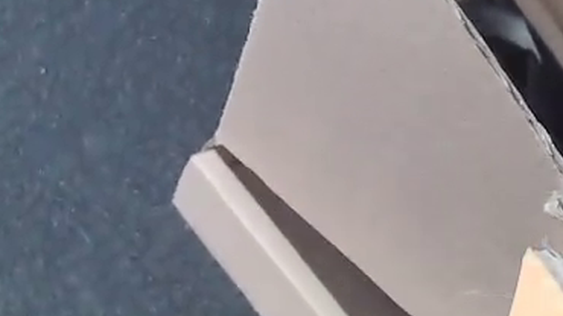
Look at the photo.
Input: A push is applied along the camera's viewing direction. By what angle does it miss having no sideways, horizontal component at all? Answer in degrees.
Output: 17
